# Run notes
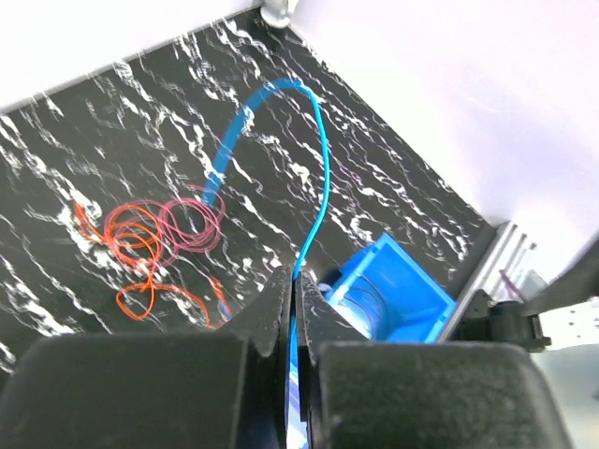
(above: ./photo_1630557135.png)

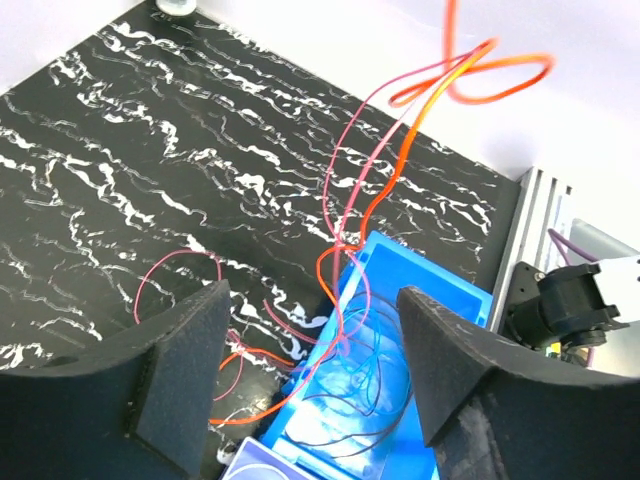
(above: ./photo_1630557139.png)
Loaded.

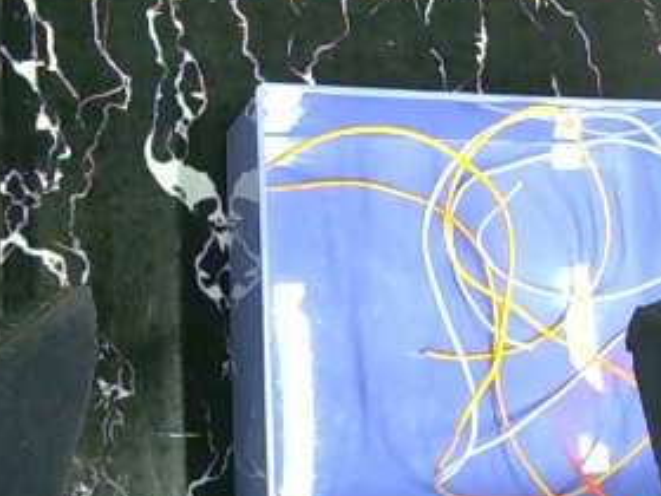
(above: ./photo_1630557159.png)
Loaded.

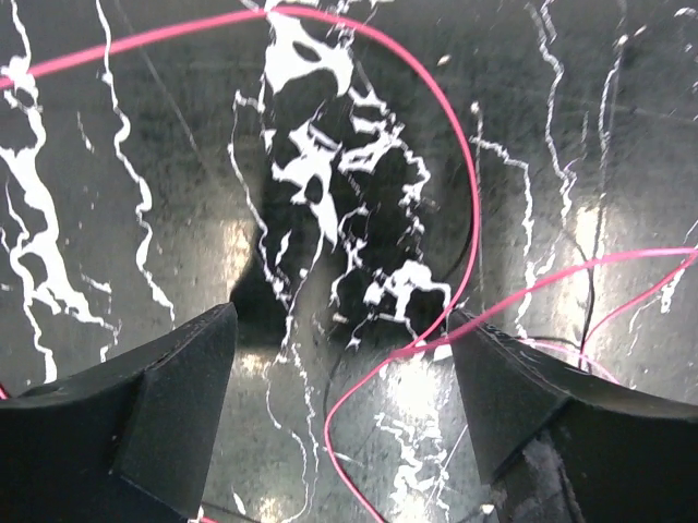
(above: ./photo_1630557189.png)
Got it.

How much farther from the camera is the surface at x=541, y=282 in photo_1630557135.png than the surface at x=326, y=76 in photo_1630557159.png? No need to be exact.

41 cm

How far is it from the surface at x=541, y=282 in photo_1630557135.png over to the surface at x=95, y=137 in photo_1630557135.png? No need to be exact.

91 cm

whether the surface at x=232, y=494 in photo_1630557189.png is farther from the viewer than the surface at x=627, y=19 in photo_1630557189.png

yes

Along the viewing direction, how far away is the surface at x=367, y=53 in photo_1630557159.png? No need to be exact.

38 cm

